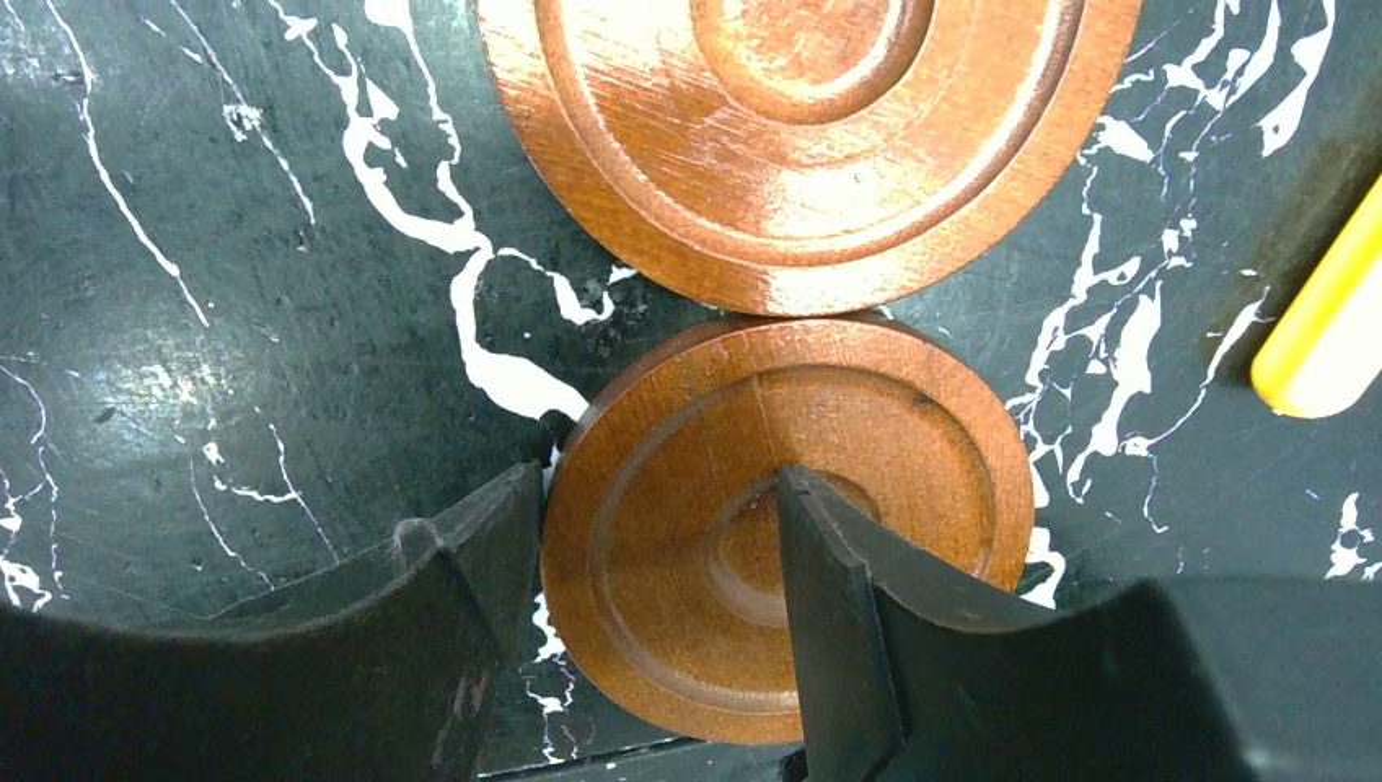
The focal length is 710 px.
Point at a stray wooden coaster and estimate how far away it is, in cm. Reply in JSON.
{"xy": [841, 398], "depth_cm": 14.3}
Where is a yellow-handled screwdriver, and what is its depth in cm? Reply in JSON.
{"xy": [1317, 365], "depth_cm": 14.8}
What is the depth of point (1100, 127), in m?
0.14
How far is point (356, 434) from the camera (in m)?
0.14
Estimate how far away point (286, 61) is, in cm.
11.7
